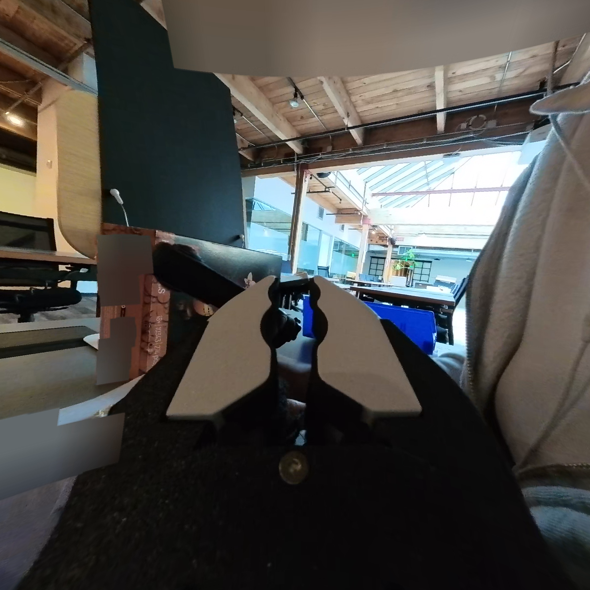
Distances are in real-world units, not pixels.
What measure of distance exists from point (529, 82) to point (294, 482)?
4.59m

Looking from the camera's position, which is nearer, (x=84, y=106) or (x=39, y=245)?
(x=84, y=106)

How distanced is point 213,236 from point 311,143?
4.92 meters

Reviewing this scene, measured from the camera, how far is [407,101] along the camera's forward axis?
342.8cm

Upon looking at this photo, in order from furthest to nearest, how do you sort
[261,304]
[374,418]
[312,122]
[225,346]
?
[312,122]
[261,304]
[225,346]
[374,418]

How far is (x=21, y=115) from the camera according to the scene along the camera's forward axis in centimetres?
442.2

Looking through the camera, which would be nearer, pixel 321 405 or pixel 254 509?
pixel 254 509

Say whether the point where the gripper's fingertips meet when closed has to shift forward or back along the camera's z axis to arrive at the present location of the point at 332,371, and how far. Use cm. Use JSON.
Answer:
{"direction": "back", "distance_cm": 7.0}

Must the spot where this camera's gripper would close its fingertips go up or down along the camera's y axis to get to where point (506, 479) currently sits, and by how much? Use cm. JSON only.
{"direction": "down", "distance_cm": 4.7}

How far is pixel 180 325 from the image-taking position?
1.100 ft

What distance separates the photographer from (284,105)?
385.3 cm

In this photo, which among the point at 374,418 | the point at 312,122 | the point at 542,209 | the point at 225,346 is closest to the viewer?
the point at 374,418

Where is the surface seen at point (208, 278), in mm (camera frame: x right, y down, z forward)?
(-63, -12, 180)

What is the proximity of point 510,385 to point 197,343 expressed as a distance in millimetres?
239

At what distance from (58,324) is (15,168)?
23.901 ft

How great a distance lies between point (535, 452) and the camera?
162mm

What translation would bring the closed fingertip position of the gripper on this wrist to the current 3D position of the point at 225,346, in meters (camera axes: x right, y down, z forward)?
(-0.024, 0.026, -0.061)

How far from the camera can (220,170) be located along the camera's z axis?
1.773ft

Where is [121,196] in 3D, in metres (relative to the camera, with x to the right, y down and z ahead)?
(-0.257, -0.147, 0.368)

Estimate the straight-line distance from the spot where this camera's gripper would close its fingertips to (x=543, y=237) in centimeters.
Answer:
18.4

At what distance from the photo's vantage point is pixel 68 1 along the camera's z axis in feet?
8.59

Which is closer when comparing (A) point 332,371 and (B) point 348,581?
(B) point 348,581

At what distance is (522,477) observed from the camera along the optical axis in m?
0.17

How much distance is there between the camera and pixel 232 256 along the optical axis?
393 millimetres

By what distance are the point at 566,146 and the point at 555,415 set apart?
0.18 meters

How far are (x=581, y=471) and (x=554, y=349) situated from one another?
0.219ft

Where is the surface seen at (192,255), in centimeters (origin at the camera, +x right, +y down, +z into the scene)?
(-7.6, -2.9, 18.4)
